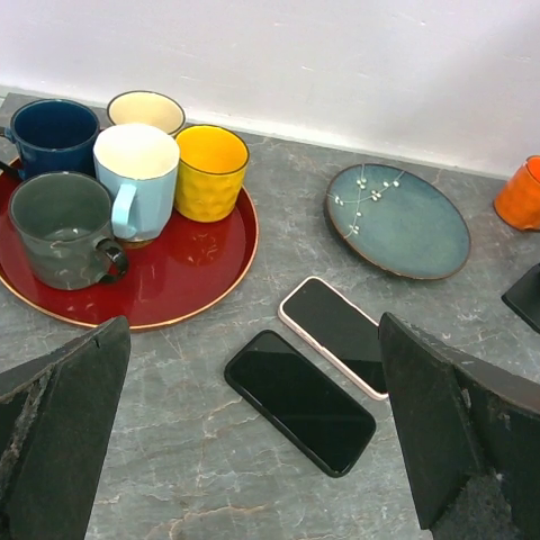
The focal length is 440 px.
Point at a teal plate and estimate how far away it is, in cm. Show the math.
Location: (386, 213)
Endpoints: (328, 187), (467, 256)
Size in the image = sqrt((467 - 328)^2 + (256 - 187)^2) = 155 px
Physical size ≈ 20.8 cm
Distance = focal length * physical size / size in the image = 440 * 20.8 / 155 = 59.0 cm
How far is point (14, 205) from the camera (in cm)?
39.5
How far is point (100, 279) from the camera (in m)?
0.447
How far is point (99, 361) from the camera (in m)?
0.121
